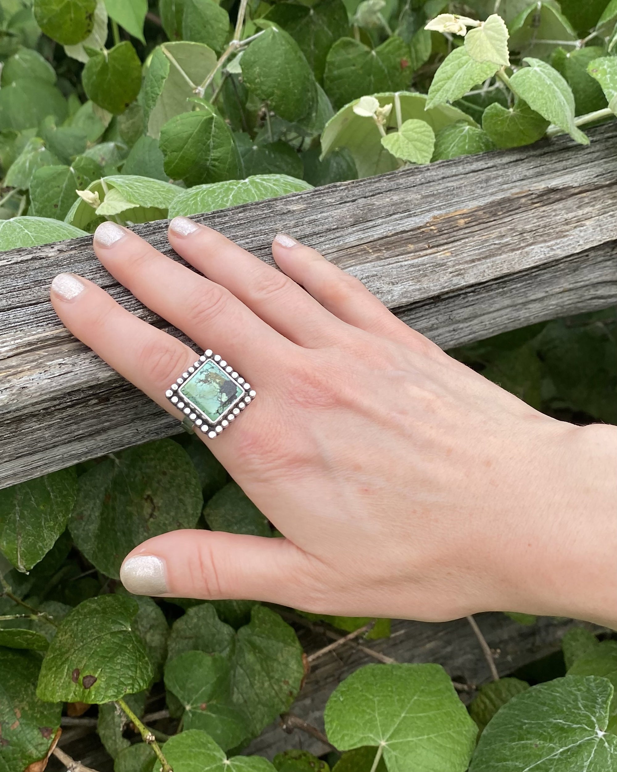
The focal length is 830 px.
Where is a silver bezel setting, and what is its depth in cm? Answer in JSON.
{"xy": [199, 414], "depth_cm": 26.1}
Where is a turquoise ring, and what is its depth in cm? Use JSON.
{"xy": [210, 394], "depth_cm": 26.0}
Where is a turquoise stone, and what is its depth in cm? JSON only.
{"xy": [211, 391], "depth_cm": 26.0}
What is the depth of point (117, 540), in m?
0.34
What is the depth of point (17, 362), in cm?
24.9
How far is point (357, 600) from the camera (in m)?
0.26
